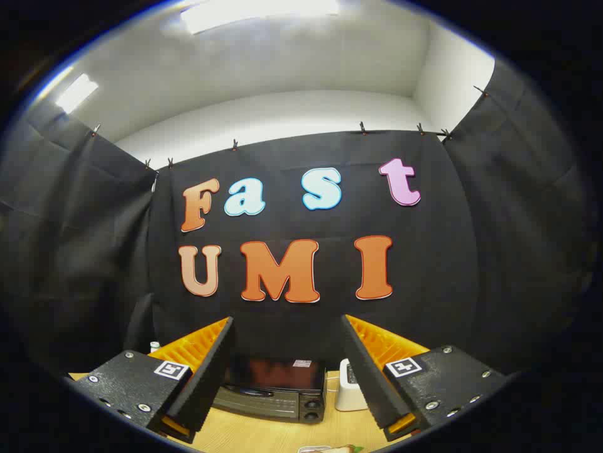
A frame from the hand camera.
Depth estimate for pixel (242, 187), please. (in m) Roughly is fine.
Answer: About 0.97 meters.
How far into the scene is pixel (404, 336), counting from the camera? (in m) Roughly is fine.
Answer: About 0.65 meters.
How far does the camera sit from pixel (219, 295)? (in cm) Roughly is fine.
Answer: About 81 centimeters.
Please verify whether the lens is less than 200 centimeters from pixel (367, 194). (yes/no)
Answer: Yes.
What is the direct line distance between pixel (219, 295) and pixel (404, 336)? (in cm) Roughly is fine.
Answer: About 83 centimeters.
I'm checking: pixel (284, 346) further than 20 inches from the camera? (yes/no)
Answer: Yes.
